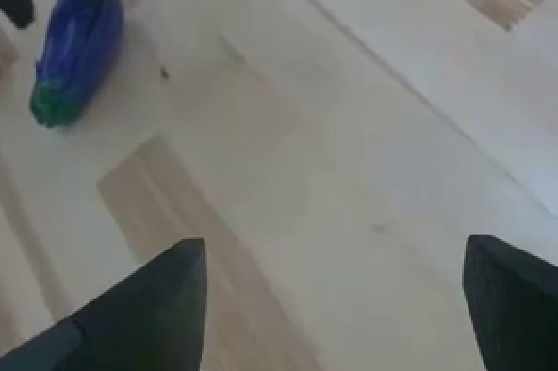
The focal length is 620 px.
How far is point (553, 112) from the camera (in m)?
0.234
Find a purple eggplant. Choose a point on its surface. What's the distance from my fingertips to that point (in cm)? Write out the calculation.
Where the fingertips would meet: at (339, 258), depth ≈ 10.9 cm
Purple eggplant: at (82, 46), depth ≈ 28.9 cm
Ahead = object depth − fingertip depth = 28.9 − 10.9 = 18.0 cm
Right of the fingertips ≈ -10.4 cm
Down from the fingertips ≈ -6.9 cm
Distance = √(ahead² + right² + down²) = √(18.0² + (-10.4)² + (-6.9)²) = 21.9 cm
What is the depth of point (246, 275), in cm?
24.3
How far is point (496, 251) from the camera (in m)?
0.098
